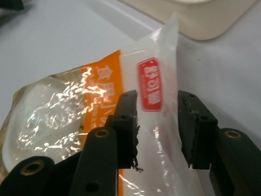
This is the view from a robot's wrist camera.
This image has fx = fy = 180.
<question>Tell me whether the spot at pixel (1, 116) is closer to the camera than the spot at pixel (245, 97).</question>
<answer>no</answer>
<question>What's the camera depth reading for the spot at pixel (105, 180)? Tell me briefly.</question>
<answer>Depth: 2.0 inches.</answer>
<question>What's the camera depth reading for the spot at pixel (162, 96)? Tell me briefly.</question>
<answer>Somewhere near 4.8 inches.</answer>
<question>From the viewpoint of this shot, is the spot at pixel (65, 25) under 6.5 inches away?</question>
<answer>no</answer>
<question>Could you estimate how far the spot at pixel (219, 52) is from the camera? Answer in a sentence.</question>
<answer>The spot at pixel (219, 52) sits about 6.1 inches away.</answer>
<question>What's the length of the vector from the spot at pixel (162, 96) to the spot at pixel (65, 25)? Tell me briefly.</question>
<answer>9.2 inches or so.</answer>
